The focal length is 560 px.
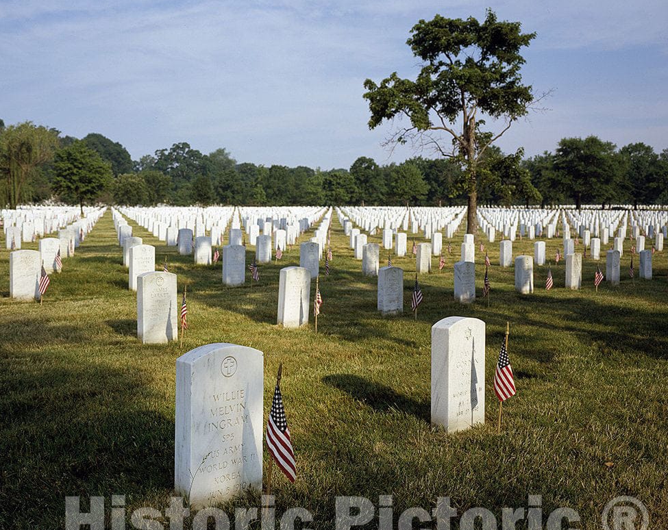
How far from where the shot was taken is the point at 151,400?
655 cm

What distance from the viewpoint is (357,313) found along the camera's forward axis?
41.5 feet

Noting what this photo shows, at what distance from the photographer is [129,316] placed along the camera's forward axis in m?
11.6

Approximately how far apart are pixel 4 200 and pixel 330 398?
5663 centimetres

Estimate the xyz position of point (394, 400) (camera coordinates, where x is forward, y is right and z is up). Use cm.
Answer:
(688, 74, -166)

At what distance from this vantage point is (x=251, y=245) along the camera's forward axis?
97.5ft

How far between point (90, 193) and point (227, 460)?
61.3 metres

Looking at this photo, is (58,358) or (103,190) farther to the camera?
(103,190)

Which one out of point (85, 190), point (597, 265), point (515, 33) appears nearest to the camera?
point (597, 265)

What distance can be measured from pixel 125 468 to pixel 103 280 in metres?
12.0

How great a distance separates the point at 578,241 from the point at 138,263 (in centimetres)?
2507

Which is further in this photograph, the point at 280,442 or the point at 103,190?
the point at 103,190

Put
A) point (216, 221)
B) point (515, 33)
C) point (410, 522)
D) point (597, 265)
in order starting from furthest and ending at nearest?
point (216, 221)
point (515, 33)
point (597, 265)
point (410, 522)

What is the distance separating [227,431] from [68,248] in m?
20.3

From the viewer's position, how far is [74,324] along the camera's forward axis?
10.8m

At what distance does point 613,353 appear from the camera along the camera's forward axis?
8.95m

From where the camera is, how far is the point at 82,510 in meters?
4.24

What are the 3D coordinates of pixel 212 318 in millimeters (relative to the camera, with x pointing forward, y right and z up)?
(11598, -2476, -1078)

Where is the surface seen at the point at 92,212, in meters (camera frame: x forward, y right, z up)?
(63.43, -26.66, 5.82)

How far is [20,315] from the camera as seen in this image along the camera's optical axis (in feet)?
37.7

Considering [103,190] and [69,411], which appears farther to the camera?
[103,190]

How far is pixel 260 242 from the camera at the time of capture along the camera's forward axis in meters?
22.1

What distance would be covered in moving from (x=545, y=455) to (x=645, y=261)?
1523cm
